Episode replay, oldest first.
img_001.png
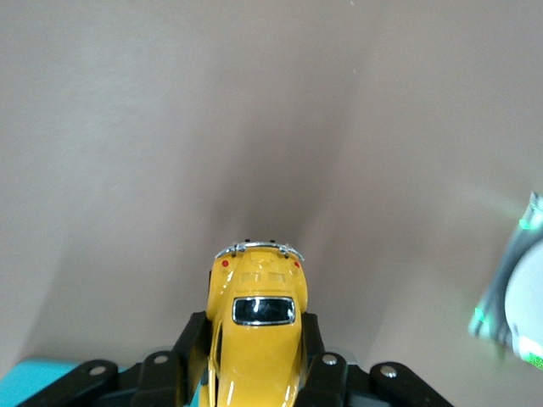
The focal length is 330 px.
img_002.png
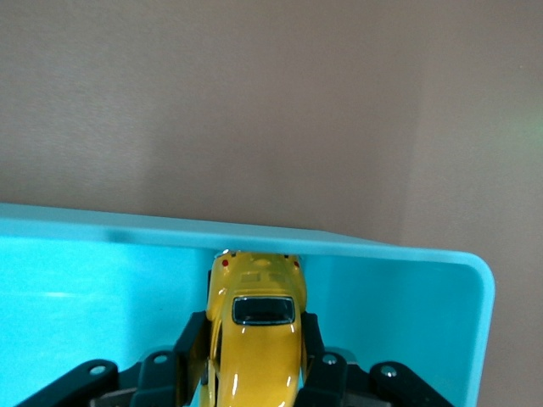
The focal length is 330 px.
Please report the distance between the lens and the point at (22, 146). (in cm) 15cm
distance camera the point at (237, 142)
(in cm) 18cm
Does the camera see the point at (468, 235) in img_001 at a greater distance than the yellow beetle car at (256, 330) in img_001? yep
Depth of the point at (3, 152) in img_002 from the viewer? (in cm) 15cm
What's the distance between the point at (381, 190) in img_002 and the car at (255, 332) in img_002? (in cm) 12cm
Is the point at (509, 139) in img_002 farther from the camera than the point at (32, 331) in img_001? nope
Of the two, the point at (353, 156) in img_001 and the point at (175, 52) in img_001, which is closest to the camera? the point at (175, 52) in img_001
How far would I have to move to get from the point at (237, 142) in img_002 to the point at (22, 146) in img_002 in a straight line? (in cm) 10cm
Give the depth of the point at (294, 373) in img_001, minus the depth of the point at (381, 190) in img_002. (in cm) -7cm
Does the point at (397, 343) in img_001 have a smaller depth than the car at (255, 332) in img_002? nope
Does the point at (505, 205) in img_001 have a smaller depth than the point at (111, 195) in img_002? nope
